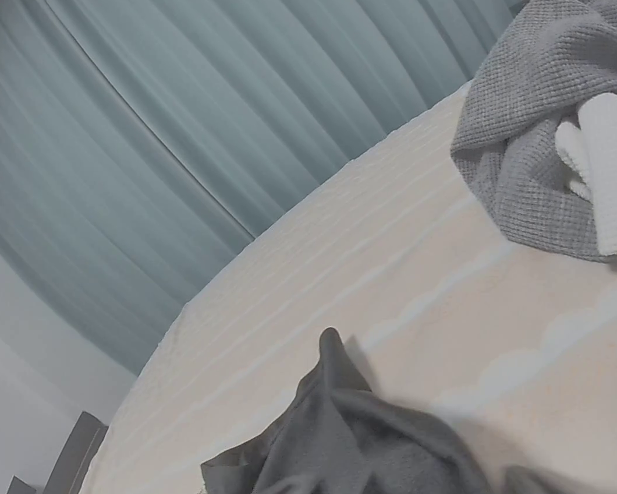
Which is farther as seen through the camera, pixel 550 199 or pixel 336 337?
pixel 336 337

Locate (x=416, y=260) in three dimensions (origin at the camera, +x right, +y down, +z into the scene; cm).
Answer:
(7.7, 0.8, 21.1)

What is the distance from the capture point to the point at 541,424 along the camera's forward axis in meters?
0.066

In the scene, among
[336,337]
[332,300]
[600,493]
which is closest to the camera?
[600,493]

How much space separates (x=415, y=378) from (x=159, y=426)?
0.445m

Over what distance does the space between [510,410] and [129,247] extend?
6.410 feet

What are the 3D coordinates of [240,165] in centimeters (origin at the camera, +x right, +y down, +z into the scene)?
(-31.1, -36.3, 141.3)

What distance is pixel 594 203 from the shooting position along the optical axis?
0.282ft

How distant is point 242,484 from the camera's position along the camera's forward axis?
5.47 inches

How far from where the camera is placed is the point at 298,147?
133.5 centimetres

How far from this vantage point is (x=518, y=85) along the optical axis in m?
0.136

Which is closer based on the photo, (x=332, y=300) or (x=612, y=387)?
(x=612, y=387)

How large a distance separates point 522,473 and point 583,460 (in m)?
0.020

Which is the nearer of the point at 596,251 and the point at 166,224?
the point at 596,251

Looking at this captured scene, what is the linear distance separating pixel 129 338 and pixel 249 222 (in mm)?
1340

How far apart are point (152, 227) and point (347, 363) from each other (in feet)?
5.553

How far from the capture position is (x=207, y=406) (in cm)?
30.7

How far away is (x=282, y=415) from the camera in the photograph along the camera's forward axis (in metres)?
0.184

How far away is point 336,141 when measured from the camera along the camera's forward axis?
4.253ft

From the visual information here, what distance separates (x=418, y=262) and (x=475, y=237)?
0.046m

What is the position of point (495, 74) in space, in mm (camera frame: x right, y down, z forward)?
(101, -110, 152)

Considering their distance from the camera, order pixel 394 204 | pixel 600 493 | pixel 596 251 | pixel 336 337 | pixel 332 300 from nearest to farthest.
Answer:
pixel 600 493 → pixel 596 251 → pixel 336 337 → pixel 332 300 → pixel 394 204

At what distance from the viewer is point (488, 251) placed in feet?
0.517
